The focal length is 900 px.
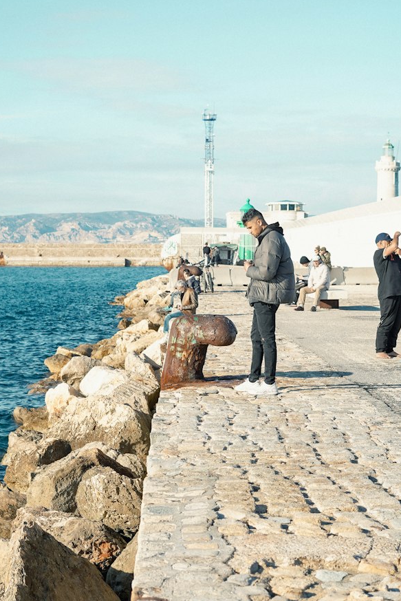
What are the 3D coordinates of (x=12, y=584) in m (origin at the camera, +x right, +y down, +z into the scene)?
(-0.99, 1.49, 4.75)

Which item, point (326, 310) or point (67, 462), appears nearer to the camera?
point (67, 462)

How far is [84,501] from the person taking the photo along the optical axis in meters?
7.52

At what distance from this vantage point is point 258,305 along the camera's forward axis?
30.3ft

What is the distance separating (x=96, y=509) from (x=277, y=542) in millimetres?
2939

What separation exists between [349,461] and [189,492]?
58.8 inches

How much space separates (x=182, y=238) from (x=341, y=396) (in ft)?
207

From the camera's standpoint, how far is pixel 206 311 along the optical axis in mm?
20521

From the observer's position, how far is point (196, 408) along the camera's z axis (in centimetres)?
884

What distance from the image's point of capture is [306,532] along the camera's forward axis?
4.89m

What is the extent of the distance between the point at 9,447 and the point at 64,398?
3.30 ft

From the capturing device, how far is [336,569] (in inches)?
173

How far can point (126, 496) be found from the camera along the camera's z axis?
733 cm

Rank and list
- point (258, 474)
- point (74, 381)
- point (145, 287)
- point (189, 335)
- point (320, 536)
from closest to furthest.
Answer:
point (320, 536) < point (258, 474) < point (189, 335) < point (74, 381) < point (145, 287)

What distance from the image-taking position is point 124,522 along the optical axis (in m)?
7.17

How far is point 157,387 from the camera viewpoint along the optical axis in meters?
10.6

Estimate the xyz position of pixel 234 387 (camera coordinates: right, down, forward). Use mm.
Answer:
(374, 968, 10067)

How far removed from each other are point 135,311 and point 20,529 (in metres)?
29.7

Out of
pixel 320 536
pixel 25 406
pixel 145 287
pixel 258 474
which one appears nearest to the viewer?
pixel 320 536

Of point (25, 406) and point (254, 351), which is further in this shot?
point (25, 406)

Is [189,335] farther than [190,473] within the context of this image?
Yes

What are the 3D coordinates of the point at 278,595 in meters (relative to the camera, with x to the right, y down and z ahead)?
(0.35, 1.31, 4.04)

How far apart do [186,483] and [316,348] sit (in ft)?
27.3
